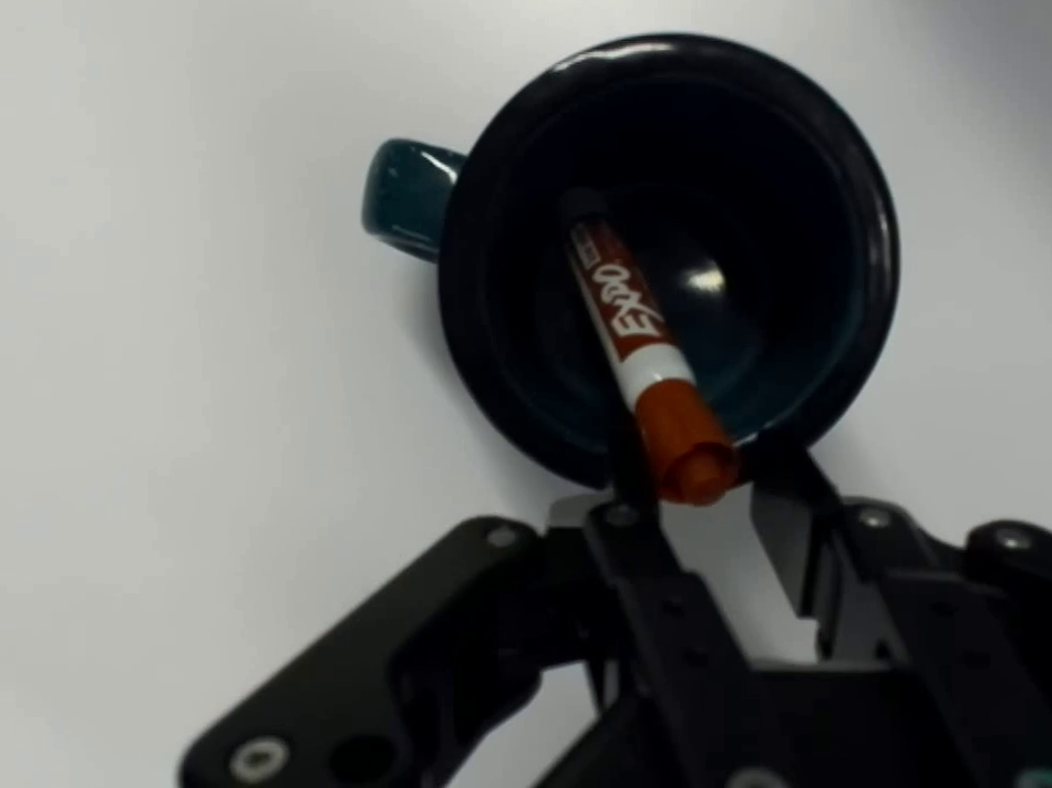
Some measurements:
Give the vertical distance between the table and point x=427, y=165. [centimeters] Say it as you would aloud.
seven centimetres

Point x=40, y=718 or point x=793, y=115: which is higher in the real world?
point x=793, y=115

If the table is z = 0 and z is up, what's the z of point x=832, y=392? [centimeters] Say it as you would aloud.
nine centimetres

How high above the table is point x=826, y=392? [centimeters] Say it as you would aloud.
nine centimetres

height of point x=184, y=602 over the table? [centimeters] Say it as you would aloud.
zero centimetres

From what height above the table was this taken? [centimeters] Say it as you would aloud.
twenty-seven centimetres

